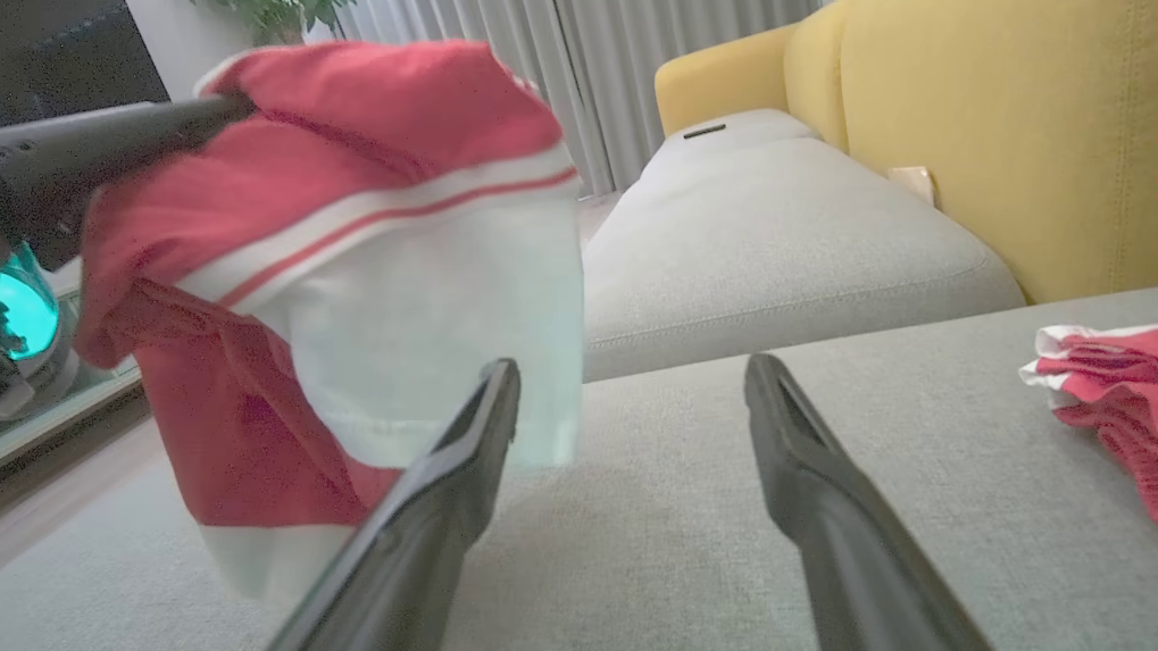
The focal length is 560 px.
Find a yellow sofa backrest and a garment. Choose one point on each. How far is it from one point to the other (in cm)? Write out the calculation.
Yellow sofa backrest: at (1091, 60), depth ~ 44.2 cm
Garment: at (328, 259), depth ~ 17.3 cm
Difference in the image plane ~ 51.3 cm
Depth difference = 44.2 - 17.3 = 26.9 cm
Total distance = sqrt(difference in the image plane**2 + depth difference**2) = sqrt(51.3**2 + 26.9**2) = 57.9 cm
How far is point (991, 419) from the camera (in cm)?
27.8
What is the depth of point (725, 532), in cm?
25.2
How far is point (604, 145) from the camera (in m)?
3.681
